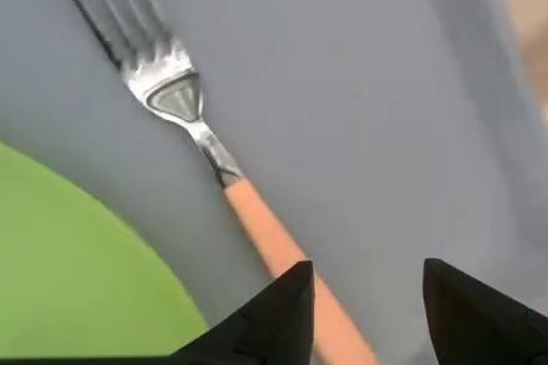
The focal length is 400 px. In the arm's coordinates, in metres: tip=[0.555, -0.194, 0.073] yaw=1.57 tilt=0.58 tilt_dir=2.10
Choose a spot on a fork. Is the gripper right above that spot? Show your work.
Fork: at (230, 186)
Where the gripper would land: (283, 246)
Error right in the image ≈ -0.019 m
Error up in the image ≈ 0.025 m
Image right, in the arm's axes = (cos(yaw), sin(yaw)) = (cos(1.57), sin(1.57)) = (0.001, 1.000)
Image up, in the arm's axes = (-sin(yaw), cos(yaw)) = (-1.000, 0.001)
Move = error right × image right + error up × image up = -0.019 × (0.001, 1.000) + 0.025 × (-1.000, 0.001) = (-0.025, -0.019) m
New position = tip + move = (0.555, -0.194) + (-0.025, -0.019) = (0.530, -0.213) m
Distance to move = √((-0.025)² + (-0.019)²) = 0.031 m
Lined up (within 0.02 m)? 0.031 ≥ 0.02, so no
